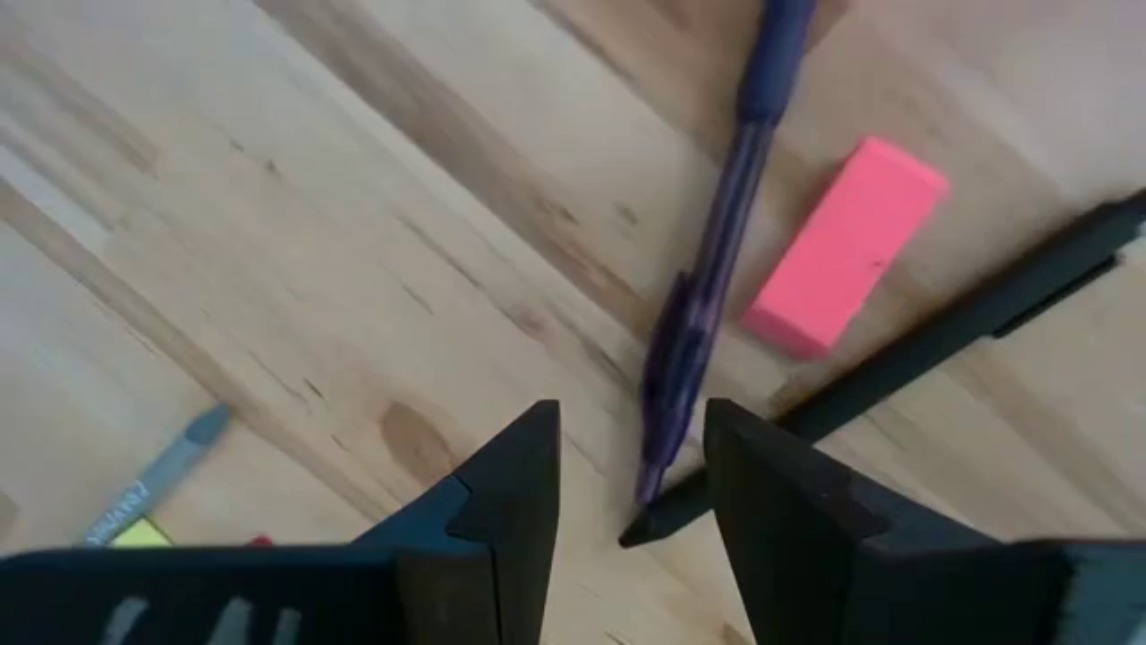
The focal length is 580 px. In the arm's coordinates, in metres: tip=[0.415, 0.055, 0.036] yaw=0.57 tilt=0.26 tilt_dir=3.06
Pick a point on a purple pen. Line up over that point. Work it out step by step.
Purple pen: at (715, 253)
Going straight down, the gripper lands at: (656, 370)
Offset right in the picture ≈ 0.013 m
Offset up in the picture ≈ 0.030 m
Picture right, in the arm's axes = (cos(yaw), sin(yaw)) = (cos(0.57), sin(0.57)) = (0.842, 0.540)
Picture up, in the arm's axes = (-sin(yaw), cos(yaw)) = (-0.540, 0.842)
Move = offset right * picture right + offset up * picture up = 0.013 * (0.842, 0.540) + 0.030 * (-0.540, 0.842) = (-0.005, 0.032) m
Goal = tip + move = (0.415, 0.055) + (-0.005, 0.032) = (0.410, 0.087) m
Distance to move = sqrt((-0.005)^2 + 0.032^2) = 0.032 m
Already lined up (within 0.02 m)? 0.032 >= 0.02, so no
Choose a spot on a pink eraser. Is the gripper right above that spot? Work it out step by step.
Pink eraser: at (846, 242)
Going straight down, the gripper lands at: (656, 370)
Offset right in the picture ≈ 0.042 m
Offset up in the picture ≈ 0.032 m
Picture right, in the arm's axes = (cos(yaw), sin(yaw)) = (cos(0.57), sin(0.57)) = (0.842, 0.540)
Picture up, in the arm's axes = (-sin(yaw), cos(yaw)) = (-0.540, 0.842)
Move = offset right * picture right + offset up * picture up = 0.042 * (0.842, 0.540) + 0.032 * (-0.540, 0.842) = (0.018, 0.050) m
Goal = tip + move = (0.415, 0.055) + (0.018, 0.050) = (0.433, 0.105) m
Distance to move = sqrt(0.018^2 + 0.050^2) = 0.053 m
Lined up (within 0.02 m)? 0.053 >= 0.02, so no
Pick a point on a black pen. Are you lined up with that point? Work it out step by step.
Black pen: at (967, 323)
Going straight down, the gripper lands at: (656, 370)
Offset right in the picture ≈ 0.070 m
Offset up in the picture ≈ 0.015 m
Picture right, in the arm's axes = (cos(yaw), sin(yaw)) = (cos(0.57), sin(0.57)) = (0.842, 0.540)
Picture up, in the arm's axes = (-sin(yaw), cos(yaw)) = (-0.540, 0.842)
Move = offset right * picture right + offset up * picture up = 0.070 * (0.842, 0.540) + 0.015 * (-0.540, 0.842) = (0.051, 0.050) m
Goal = tip + move = (0.415, 0.055) + (0.051, 0.050) = (0.466, 0.105) m
Distance to move = sqrt(0.051^2 + 0.050^2) = 0.071 m
Lined up (within 0.02 m)? 0.071 >= 0.02, so no
